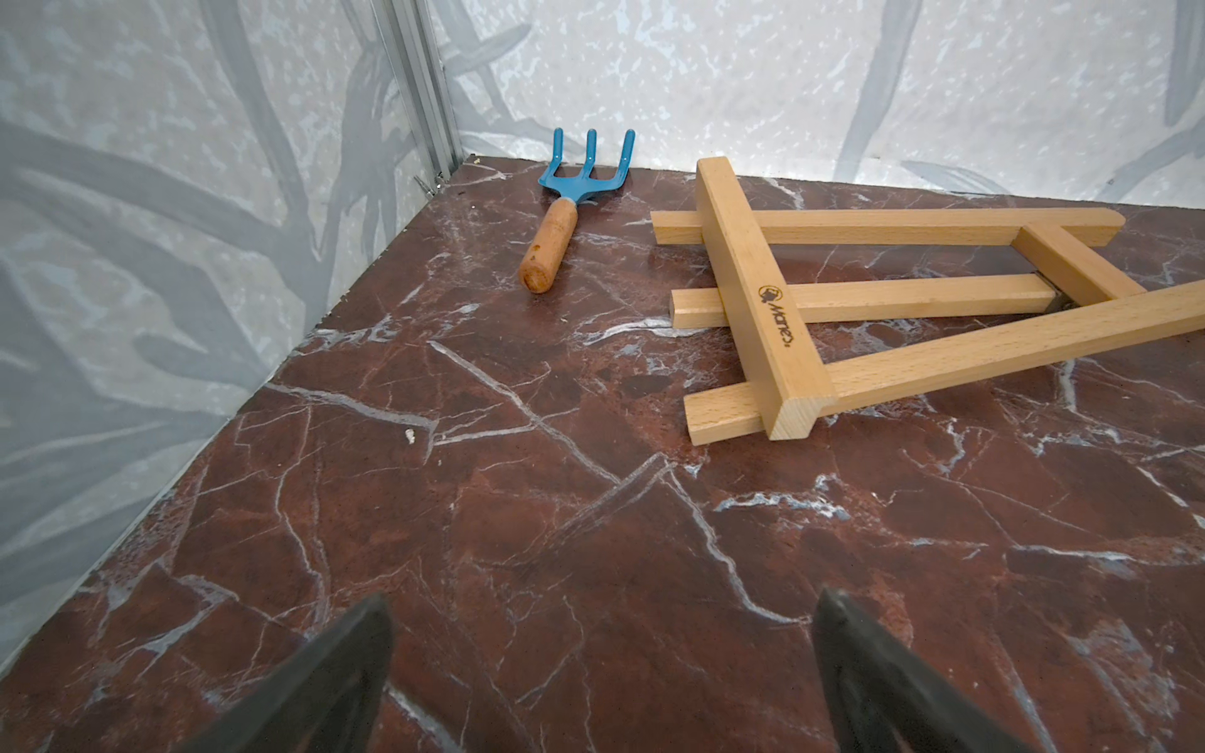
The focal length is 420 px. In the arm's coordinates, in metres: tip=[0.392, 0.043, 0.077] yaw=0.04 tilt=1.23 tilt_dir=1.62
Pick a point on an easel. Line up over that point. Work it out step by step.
Easel: pixel (792, 390)
Going straight down, the gripper lands at: (606, 677)
Offset right in the image ≈ 0.073 m
Offset up in the image ≈ 0.076 m
Image right, in the arm's axes = (cos(yaw), sin(yaw)) = (cos(0.04), sin(0.04)) = (0.999, 0.040)
Image up, in the arm's axes = (-sin(yaw), cos(yaw)) = (-0.040, 0.999)
Move = offset right × image right + offset up × image up = 0.073 × (0.999, 0.040) + 0.076 × (-0.040, 0.999) = (0.070, 0.079) m
Goal = tip + move = (0.392, 0.043) + (0.070, 0.079) = (0.462, 0.122) m
Distance to move = √(0.070² + 0.079²) = 0.106 m
Lined up already (within 0.02 m)? 0.106 ≥ 0.02, so no
